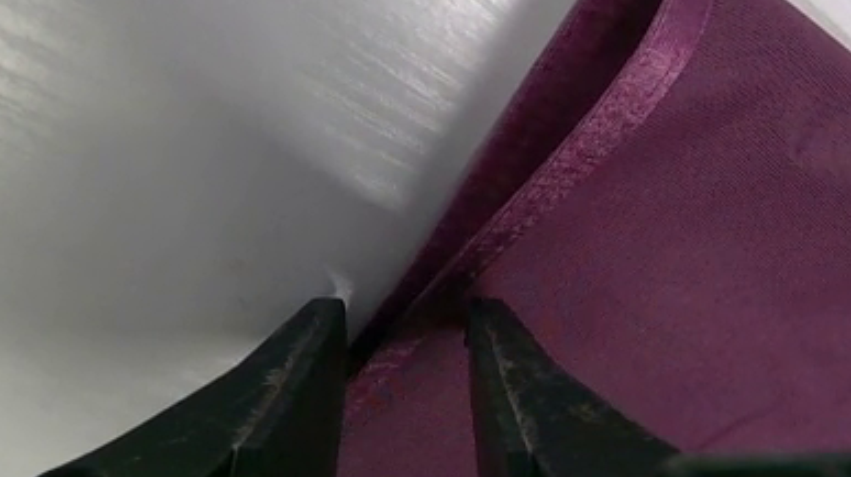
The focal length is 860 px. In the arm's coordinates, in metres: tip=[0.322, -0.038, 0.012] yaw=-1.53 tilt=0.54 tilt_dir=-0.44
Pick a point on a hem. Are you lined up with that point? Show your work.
Hem: at (577, 130)
Spot straight below the gripper: (405, 311)
Gap right in the image: about 0.030 m
Gap up in the image: about 0.031 m
Image right, in the arm's axes = (cos(yaw), sin(yaw)) = (cos(-1.53), sin(-1.53)) = (0.041, -0.999)
Image up, in the arm's axes = (-sin(yaw), cos(yaw)) = (0.999, 0.041)
Move = gap right * image right + gap up * image up = 0.030 * (0.041, -0.999) + 0.031 * (0.999, 0.041) = (0.032, -0.029) m
New position = tip + move = (0.322, -0.038) + (0.032, -0.029) = (0.354, -0.067) m
Length of the move = sqrt(0.032^2 + (-0.029)^2) = 0.043 m
Lined up (within 0.02 m)? 0.043 >= 0.02, so no
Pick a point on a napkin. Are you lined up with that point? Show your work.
Napkin: at (786, 317)
Spot straight below the gripper: (405, 311)
Gap right in the image: about 0.085 m
Gap up in the image: about -0.018 m
Image right, in the arm's axes = (cos(yaw), sin(yaw)) = (cos(-1.53), sin(-1.53)) = (0.041, -0.999)
Image up, in the arm's axes = (-sin(yaw), cos(yaw)) = (0.999, 0.041)
Move = gap right * image right + gap up * image up = 0.085 * (0.041, -0.999) + (-0.018) * (0.999, 0.041) = (-0.014, -0.086) m
New position = tip + move = (0.322, -0.038) + (-0.014, -0.086) = (0.308, -0.124) m
Length of the move = sqrt((-0.014)^2 + (-0.086)^2) = 0.087 m
Lined up (within 0.02 m)? 0.087 >= 0.02, so no
